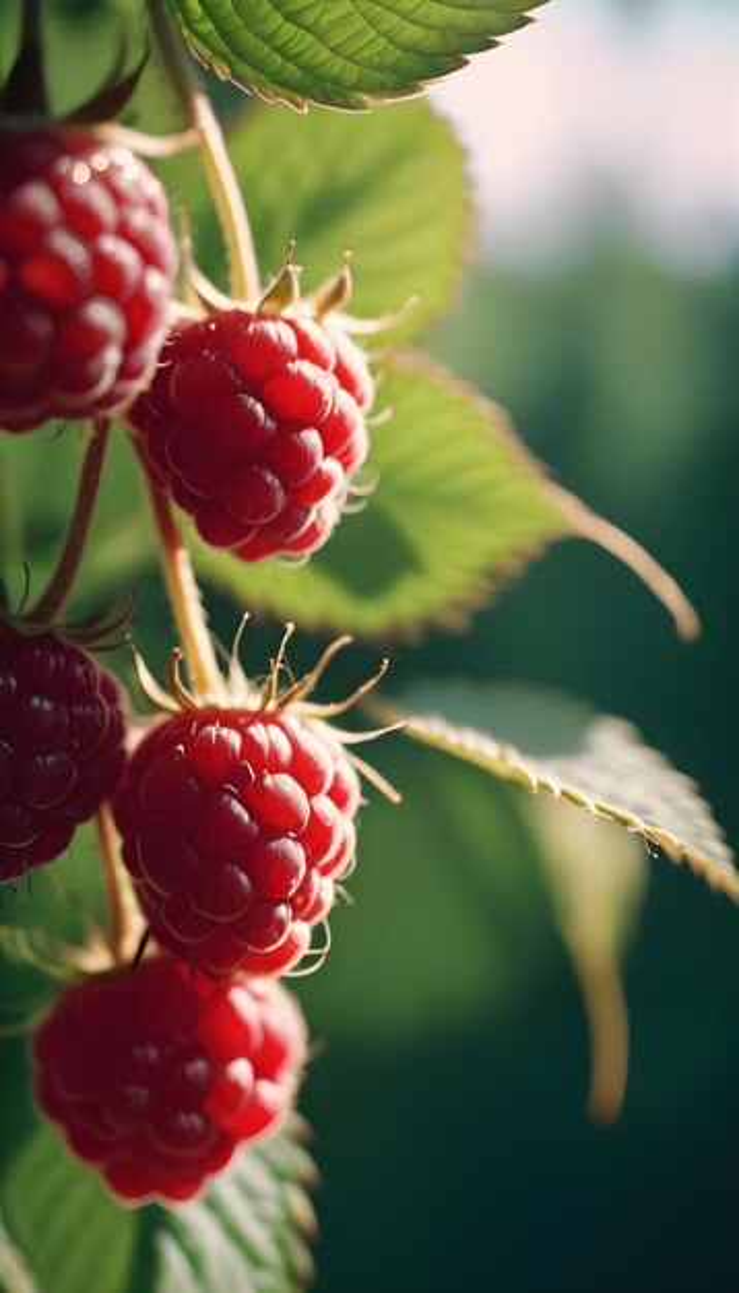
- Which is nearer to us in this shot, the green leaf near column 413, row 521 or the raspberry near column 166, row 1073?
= raspberry
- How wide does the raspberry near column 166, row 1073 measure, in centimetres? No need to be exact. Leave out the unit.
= 2
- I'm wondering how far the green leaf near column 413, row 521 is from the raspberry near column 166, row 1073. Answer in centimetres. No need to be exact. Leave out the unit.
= 7
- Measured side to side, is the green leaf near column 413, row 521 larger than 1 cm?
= yes
